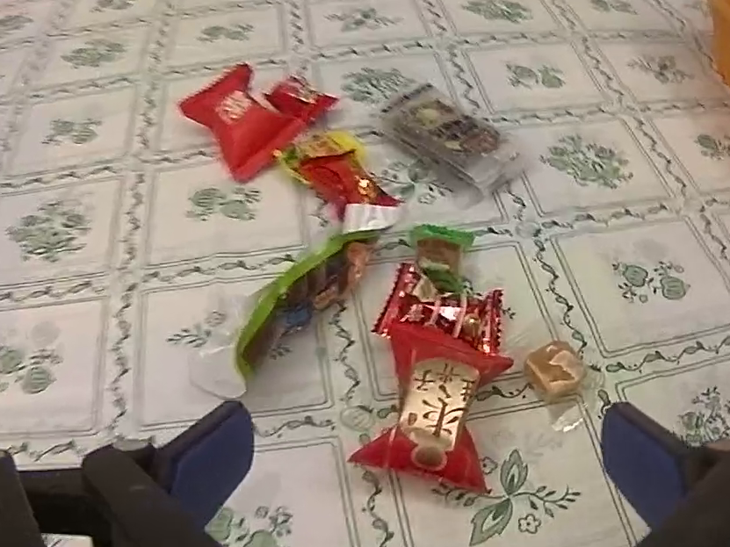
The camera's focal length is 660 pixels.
Q: If this photo were mirrored by mistake, on which side of the small tan candy seen at 556,368 would the red-and-gold packet seen at 429,412 appear, left or right?
A: Right.
Q: If the photo were flipped upside down, which of the grey packet seen at 453,135 or the red-and-gold packet seen at 429,412 would end up nearer the top edge?
A: The red-and-gold packet.
Q: Suppose the photo is turned upside down. Does the red-and-gold packet seen at 429,412 end up nearer the top than the green-edged packet seen at 301,306?
A: Yes.
Q: Would a gripper nudging the small tan candy seen at 556,368 straight to the image's closest side edge push it left or right?
A: Right.
